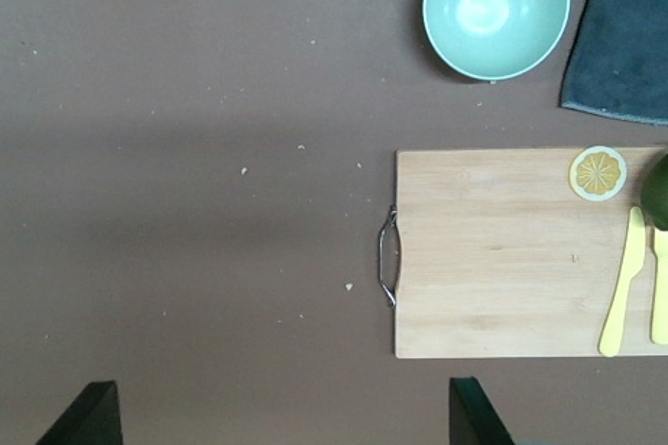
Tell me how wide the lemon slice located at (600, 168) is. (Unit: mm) 58 millimetres
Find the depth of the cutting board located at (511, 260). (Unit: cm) 59.9 centimetres
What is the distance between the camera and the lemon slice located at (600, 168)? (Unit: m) 0.573 metres
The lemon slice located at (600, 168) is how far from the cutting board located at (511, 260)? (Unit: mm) 132 millimetres
